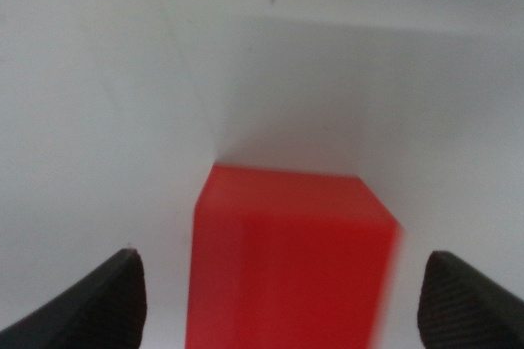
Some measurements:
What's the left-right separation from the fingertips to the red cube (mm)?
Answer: right by 4 mm
